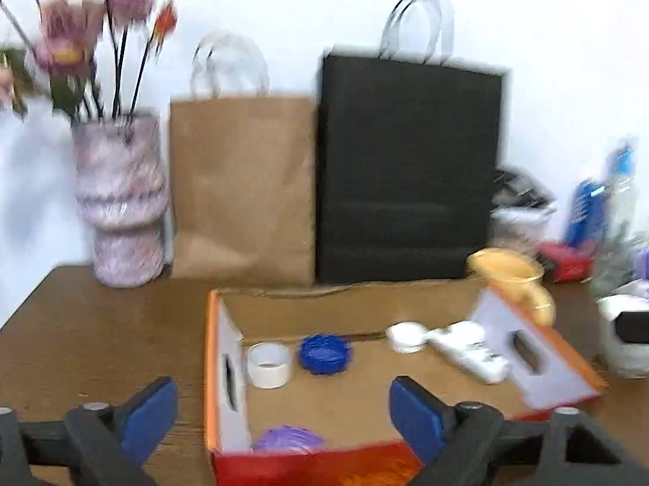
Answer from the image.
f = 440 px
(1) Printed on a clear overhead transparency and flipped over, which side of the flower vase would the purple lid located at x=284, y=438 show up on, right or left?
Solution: Left.
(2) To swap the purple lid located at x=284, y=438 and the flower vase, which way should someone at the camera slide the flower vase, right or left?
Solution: Right.
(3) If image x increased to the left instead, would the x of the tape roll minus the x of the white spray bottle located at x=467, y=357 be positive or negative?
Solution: Positive.
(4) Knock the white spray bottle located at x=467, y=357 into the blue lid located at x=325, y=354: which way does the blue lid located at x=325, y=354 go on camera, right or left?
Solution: Left.
